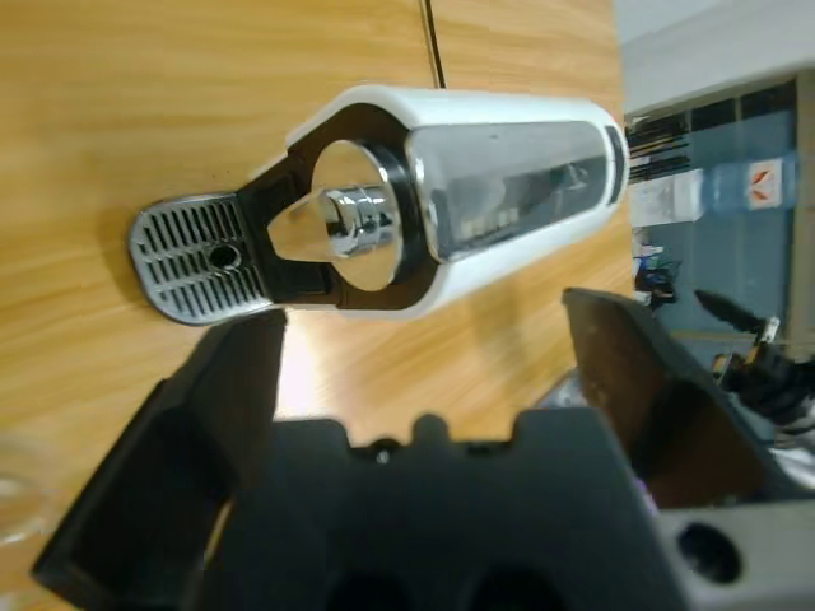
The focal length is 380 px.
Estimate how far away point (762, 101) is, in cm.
213.9
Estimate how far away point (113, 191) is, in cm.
24.0
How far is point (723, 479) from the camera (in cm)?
6.5
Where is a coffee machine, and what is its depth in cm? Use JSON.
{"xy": [405, 197], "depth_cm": 15.0}
